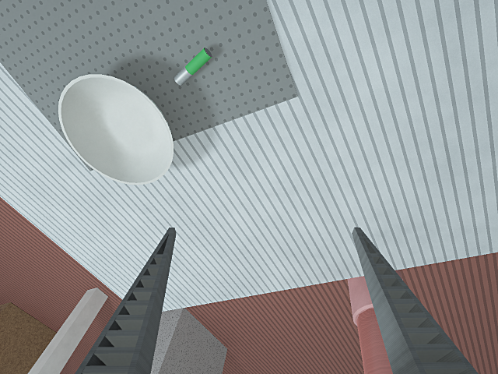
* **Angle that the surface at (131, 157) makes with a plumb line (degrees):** 56
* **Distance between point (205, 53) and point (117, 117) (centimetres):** 13.5
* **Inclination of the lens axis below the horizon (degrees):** 53
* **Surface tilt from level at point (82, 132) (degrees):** 51
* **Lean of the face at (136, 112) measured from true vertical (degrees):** 90
